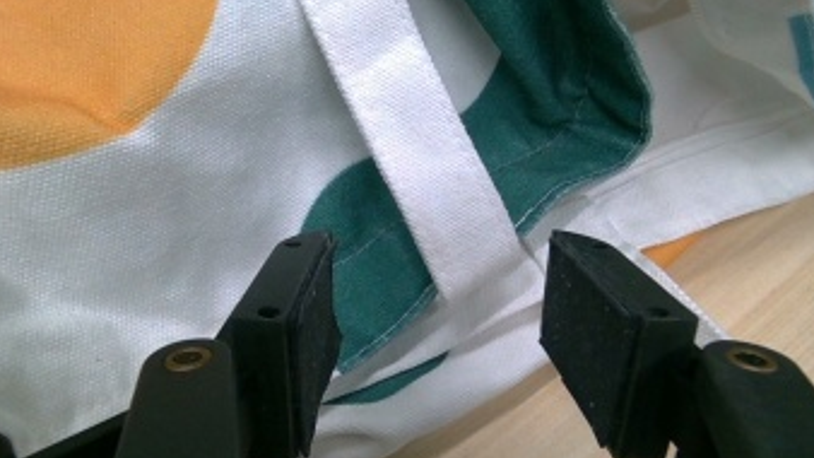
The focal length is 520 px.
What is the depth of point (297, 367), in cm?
7.8
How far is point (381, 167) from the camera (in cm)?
12.4
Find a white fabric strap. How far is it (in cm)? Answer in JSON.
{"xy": [434, 169], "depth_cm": 12.7}
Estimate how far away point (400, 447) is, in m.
0.139
